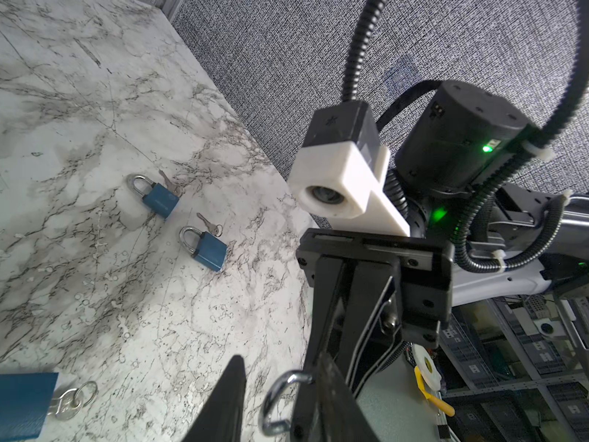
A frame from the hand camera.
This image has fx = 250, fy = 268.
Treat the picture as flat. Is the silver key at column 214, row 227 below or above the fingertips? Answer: Above.
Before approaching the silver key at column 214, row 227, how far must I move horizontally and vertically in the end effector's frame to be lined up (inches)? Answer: Left 3.9 inches, then down 3.5 inches.
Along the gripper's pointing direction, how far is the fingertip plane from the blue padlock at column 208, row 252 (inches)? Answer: ~9.1 inches.
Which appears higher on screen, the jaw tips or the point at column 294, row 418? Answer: The jaw tips.
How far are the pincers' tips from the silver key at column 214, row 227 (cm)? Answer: ~31.8 centimeters.
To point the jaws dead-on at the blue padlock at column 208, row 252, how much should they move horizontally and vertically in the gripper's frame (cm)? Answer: Left 9.4 centimeters, then down 9.6 centimeters.
